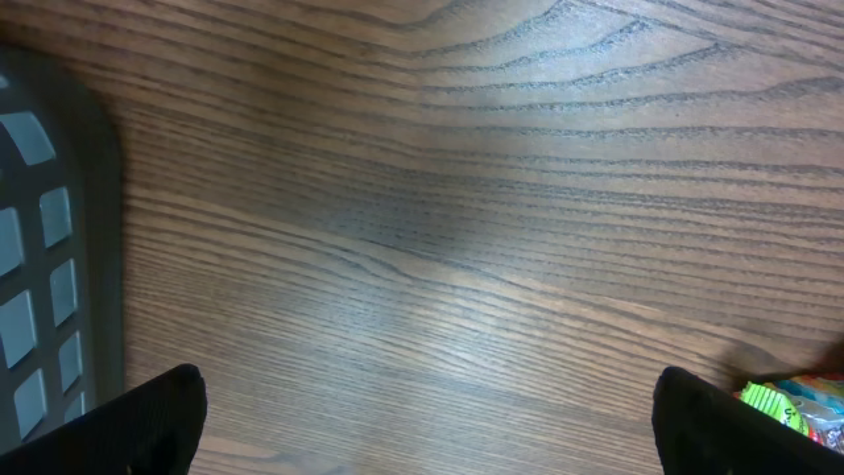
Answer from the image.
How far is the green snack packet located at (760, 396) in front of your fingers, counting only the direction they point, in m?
Roughly 0.094 m
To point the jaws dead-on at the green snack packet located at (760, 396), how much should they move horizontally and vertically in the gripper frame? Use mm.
Right: 178 mm and down: 100 mm
